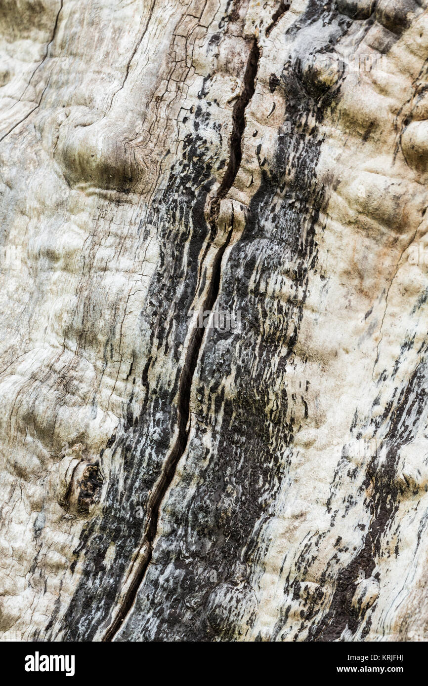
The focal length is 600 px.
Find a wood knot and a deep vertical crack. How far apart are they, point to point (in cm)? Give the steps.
Wood knot: at (79, 483), depth ≈ 38.8 cm
Deep vertical crack: at (193, 346), depth ≈ 39.3 cm
Gap across the image ≈ 11.5 cm
Depth gap = 39.3 − 38.8 = 0.5 cm
Total distance = √(gap across the image² + depth gap²) = √(11.5² + 0.5²) = 11.5 cm
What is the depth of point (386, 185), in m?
0.374
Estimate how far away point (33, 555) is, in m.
0.395
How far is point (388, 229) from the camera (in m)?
0.383
